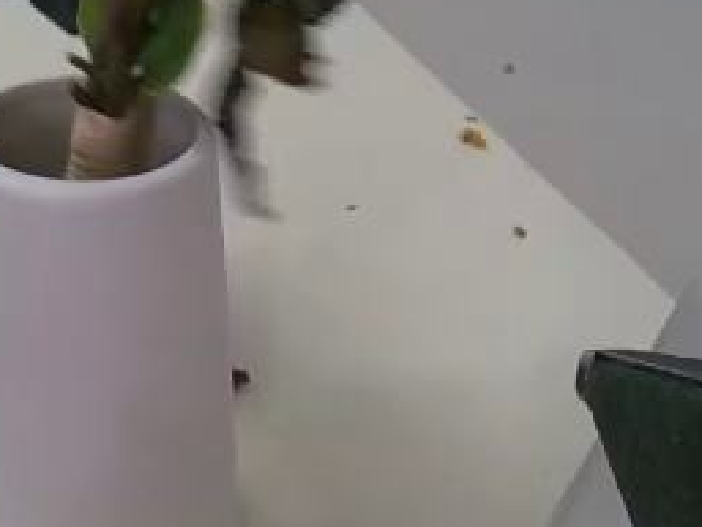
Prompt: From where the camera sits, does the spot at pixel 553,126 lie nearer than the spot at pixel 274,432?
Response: no

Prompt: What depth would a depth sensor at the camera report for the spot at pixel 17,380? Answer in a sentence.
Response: The spot at pixel 17,380 sits about 0.226 m away.

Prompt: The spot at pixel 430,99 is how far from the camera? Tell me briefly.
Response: 0.581 m.

